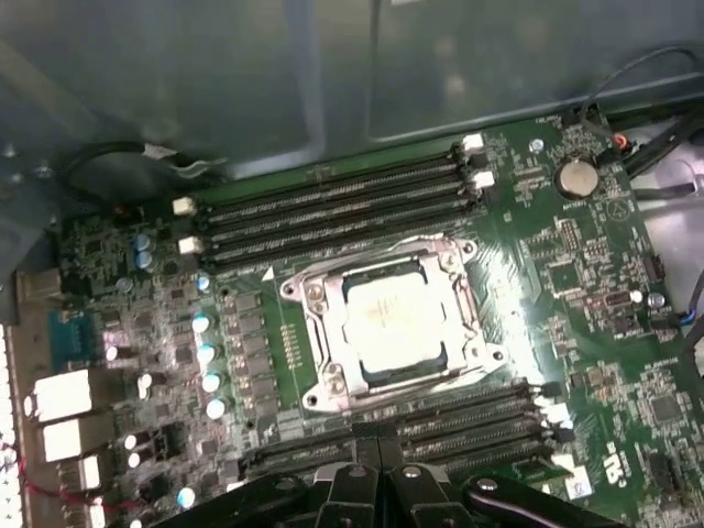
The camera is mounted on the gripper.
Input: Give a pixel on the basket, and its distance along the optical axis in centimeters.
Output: This photo doesn't show any basket.
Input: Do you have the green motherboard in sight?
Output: Yes
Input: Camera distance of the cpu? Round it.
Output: 21 cm from the camera.
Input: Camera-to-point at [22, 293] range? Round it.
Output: Roughly 19 cm from the viewpoint.
